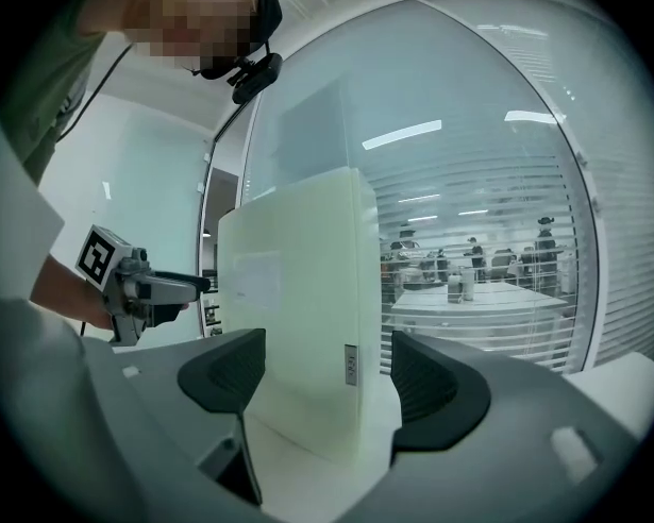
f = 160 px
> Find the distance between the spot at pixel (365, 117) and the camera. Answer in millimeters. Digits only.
339
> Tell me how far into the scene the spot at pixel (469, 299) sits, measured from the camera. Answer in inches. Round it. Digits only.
9
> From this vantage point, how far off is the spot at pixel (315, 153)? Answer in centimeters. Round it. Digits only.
44
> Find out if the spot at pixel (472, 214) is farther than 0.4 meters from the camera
No
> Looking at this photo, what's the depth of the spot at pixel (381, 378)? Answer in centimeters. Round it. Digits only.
30
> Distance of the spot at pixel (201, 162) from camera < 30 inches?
No
